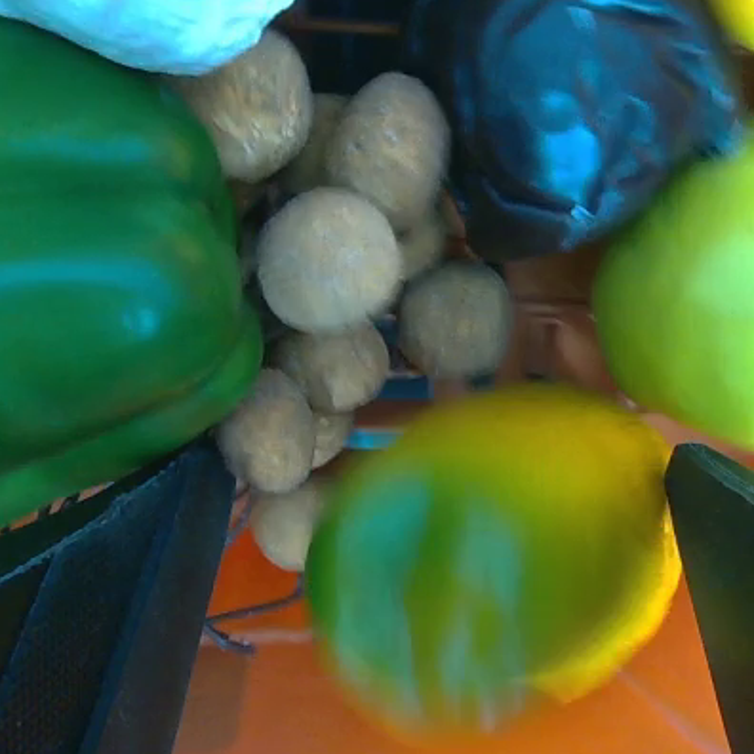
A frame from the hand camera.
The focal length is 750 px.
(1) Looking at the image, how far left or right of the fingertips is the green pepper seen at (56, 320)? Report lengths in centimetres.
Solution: Just about 4.5 centimetres to the left.
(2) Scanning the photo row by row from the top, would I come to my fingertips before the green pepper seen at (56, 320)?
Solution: No.
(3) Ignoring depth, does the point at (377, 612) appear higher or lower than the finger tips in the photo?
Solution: In the photo, the point at (377, 612) appears lower than the finger tips.
